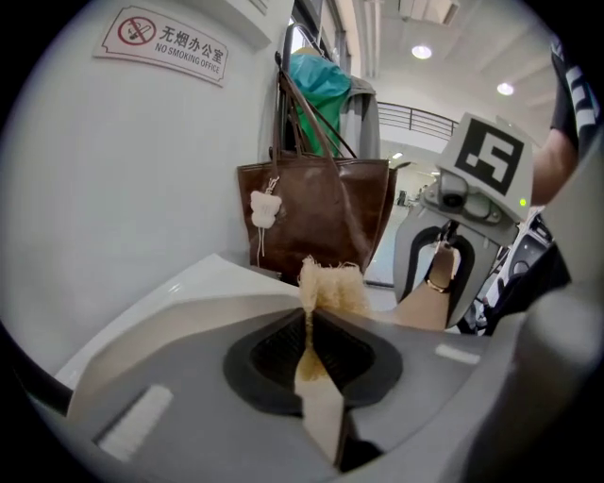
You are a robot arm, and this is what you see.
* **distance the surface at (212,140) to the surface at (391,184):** 39 cm
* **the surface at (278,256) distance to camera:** 35 cm
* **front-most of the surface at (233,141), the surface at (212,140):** The surface at (212,140)
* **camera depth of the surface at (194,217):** 24 cm
